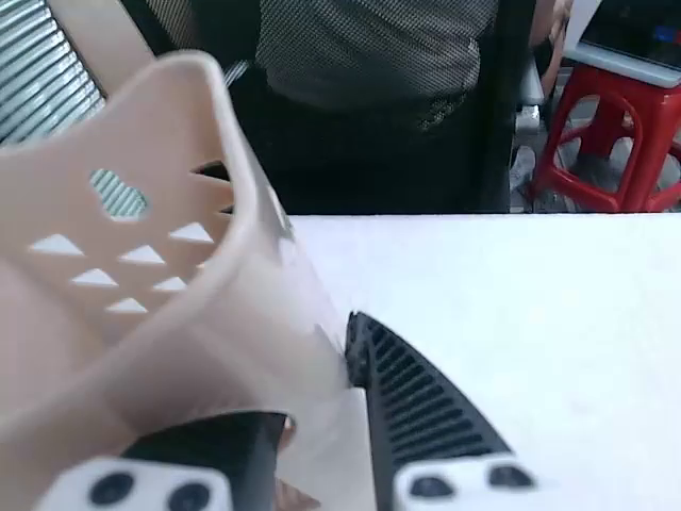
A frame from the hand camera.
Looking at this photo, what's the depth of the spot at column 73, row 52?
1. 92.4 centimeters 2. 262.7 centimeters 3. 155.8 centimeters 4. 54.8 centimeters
1. 92.4 centimeters
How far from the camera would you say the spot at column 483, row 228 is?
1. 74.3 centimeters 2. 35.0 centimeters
2. 35.0 centimeters
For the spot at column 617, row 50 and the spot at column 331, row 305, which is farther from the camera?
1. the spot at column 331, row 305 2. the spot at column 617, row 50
2. the spot at column 617, row 50
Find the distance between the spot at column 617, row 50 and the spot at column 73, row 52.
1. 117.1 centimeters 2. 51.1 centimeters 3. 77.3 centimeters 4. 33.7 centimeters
1. 117.1 centimeters
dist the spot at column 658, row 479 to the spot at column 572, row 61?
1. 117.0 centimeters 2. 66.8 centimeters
1. 117.0 centimeters
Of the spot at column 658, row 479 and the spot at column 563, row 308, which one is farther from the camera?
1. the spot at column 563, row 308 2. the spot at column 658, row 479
1. the spot at column 563, row 308
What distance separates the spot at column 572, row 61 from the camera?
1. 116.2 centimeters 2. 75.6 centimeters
1. 116.2 centimeters
